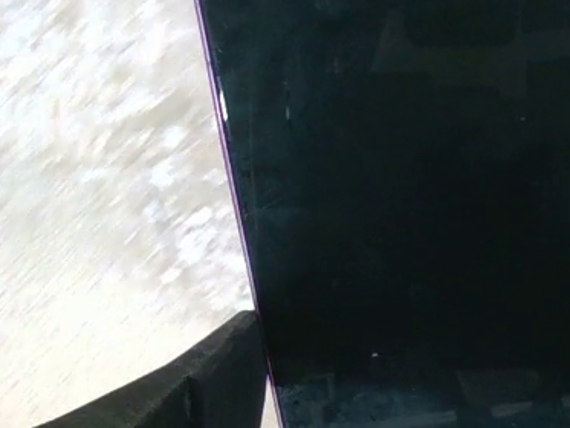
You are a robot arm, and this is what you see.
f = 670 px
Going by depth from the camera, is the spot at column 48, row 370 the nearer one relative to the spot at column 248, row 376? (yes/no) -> No.
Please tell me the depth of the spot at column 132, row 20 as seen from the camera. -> The spot at column 132, row 20 appears at a camera distance of 14.3cm.
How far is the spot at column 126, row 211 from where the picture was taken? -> Looking through the camera, the spot at column 126, row 211 is about 15.9cm away.
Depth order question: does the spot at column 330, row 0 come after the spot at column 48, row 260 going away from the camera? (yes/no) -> No.
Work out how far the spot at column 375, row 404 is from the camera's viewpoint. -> The spot at column 375, row 404 appears at a camera distance of 14.7cm.
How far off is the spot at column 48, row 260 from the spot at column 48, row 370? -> The spot at column 48, row 260 lies at a distance from the spot at column 48, row 370 of about 3.2cm.
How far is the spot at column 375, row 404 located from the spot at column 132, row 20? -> Taking depth into account, the spot at column 375, row 404 and the spot at column 132, row 20 are 9.4cm apart.
